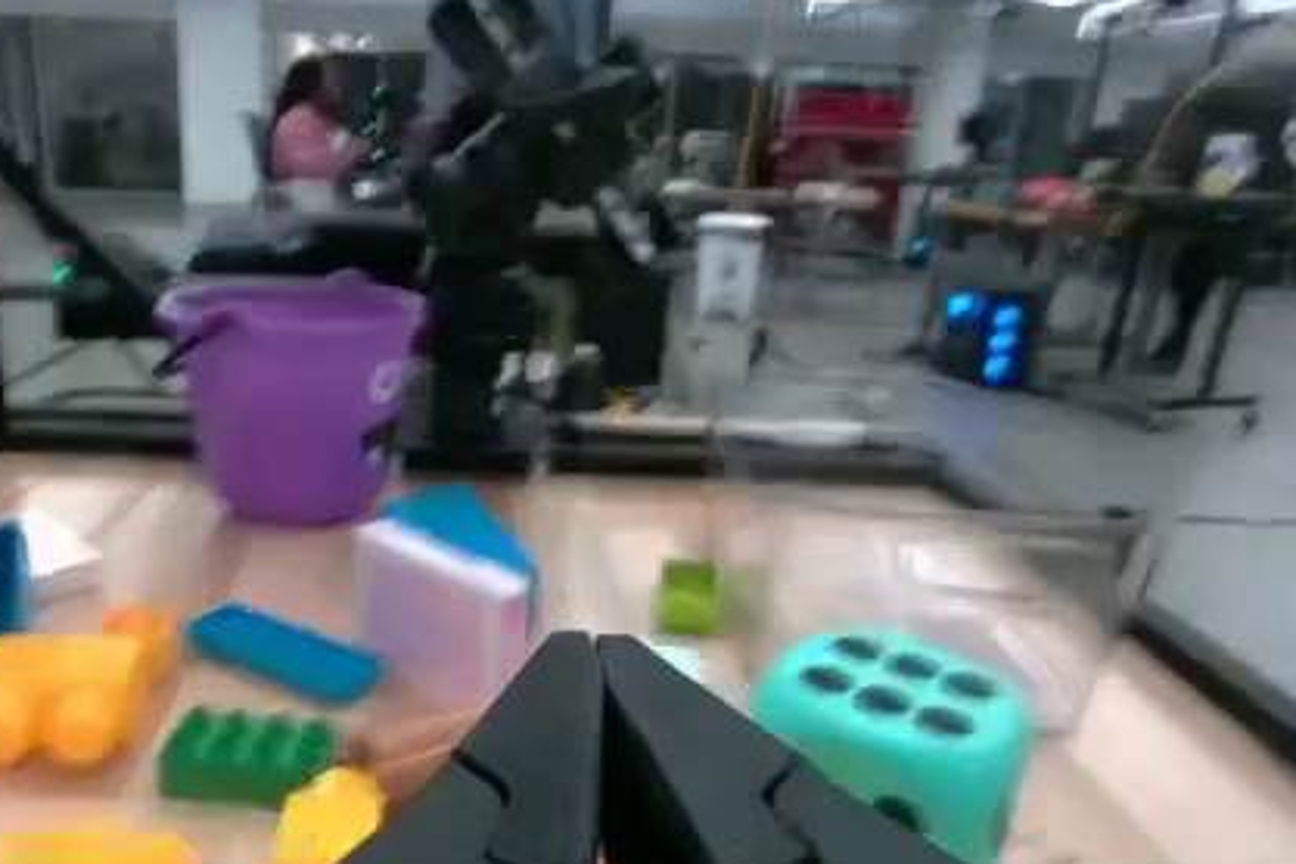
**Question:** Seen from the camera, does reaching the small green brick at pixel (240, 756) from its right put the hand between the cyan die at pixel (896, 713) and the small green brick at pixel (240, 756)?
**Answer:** yes

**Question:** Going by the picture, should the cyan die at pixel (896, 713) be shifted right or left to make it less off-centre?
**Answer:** left

